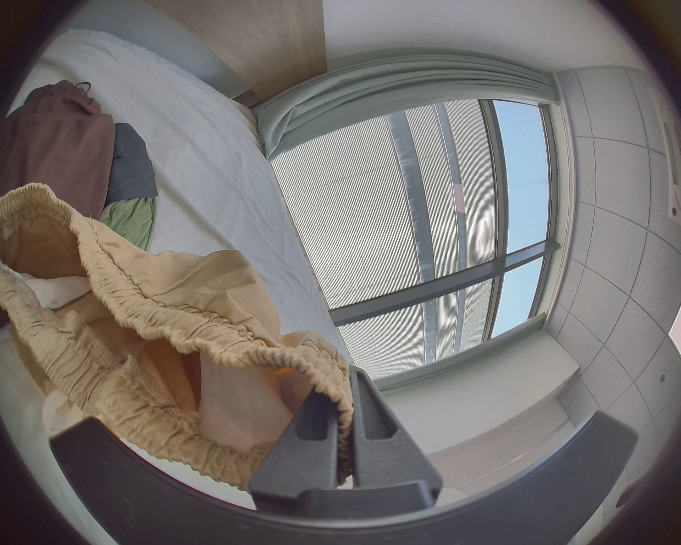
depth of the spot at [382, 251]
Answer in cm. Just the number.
133
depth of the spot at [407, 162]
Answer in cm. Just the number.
102
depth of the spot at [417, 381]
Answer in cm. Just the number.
174
